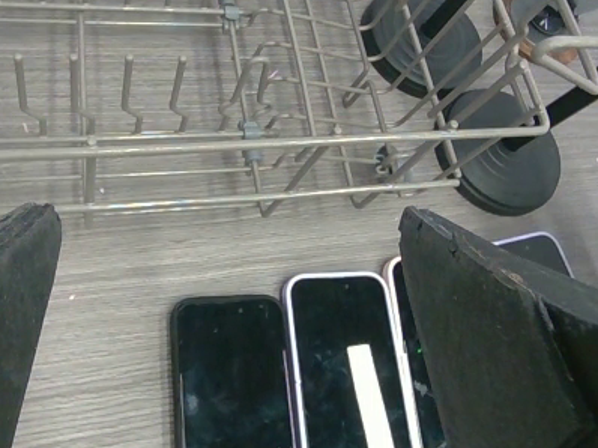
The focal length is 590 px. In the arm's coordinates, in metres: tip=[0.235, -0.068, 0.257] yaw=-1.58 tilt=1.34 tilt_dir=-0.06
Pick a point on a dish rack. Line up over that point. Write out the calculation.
Dish rack: at (141, 42)
Spot straight below the gripper: (138, 341)
Gap right in the image ≈ -0.014 m
Gap up in the image ≈ 0.216 m
Image right, in the arm's axes = (cos(yaw), sin(yaw)) = (cos(-1.58), sin(-1.58)) = (-0.009, -1.000)
Image up, in the arm's axes = (-sin(yaw), cos(yaw)) = (1.000, -0.009)
Move = gap right · image right + gap up · image up = -0.014 · (-0.009, -1.000) + 0.216 · (1.000, -0.009) = (0.216, 0.012) m
Target = tip + move = (0.235, -0.068) + (0.216, 0.012) = (0.451, -0.056) m
Length of the move = √(0.216² + 0.012²) = 0.216 m
Lined up before the move (within 0.02 m)? 0.216 ≥ 0.02, so no
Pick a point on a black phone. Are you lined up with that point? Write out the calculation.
Black phone: at (232, 409)
Spot straight below the gripper: (138, 341)
Gap right in the image ≈ 0.057 m
Gap up in the image ≈ -0.038 m
Image right, in the arm's axes = (cos(yaw), sin(yaw)) = (cos(-1.58), sin(-1.58)) = (-0.009, -1.000)
Image up, in the arm's axes = (-sin(yaw), cos(yaw)) = (1.000, -0.009)
Move = gap right · image right + gap up · image up = 0.057 · (-0.009, -1.000) + (-0.038) · (1.000, -0.009) = (-0.039, -0.057) m
Target = tip + move = (0.235, -0.068) + (-0.039, -0.057) = (0.196, -0.125) m
Length of the move = √((-0.039)² + (-0.057)²) = 0.069 m
Lined up (within 0.02 m)? 0.069 ≥ 0.02, so no
